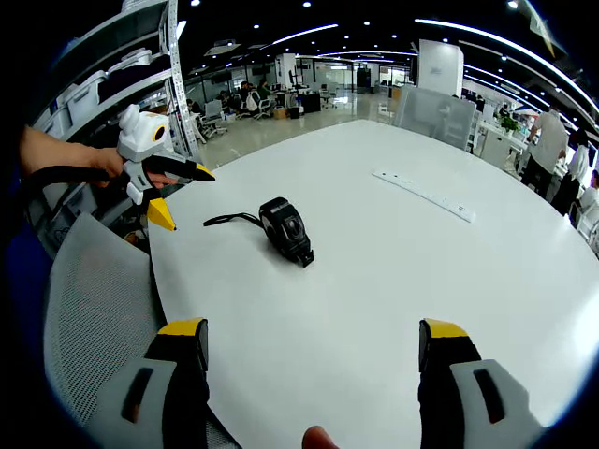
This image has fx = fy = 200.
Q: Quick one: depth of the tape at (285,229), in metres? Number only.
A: 0.288
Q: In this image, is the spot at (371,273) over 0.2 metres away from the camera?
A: Yep
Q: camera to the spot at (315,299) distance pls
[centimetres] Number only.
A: 26.6
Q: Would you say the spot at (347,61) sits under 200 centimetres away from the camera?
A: Nope
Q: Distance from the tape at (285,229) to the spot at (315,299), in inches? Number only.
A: 4.3
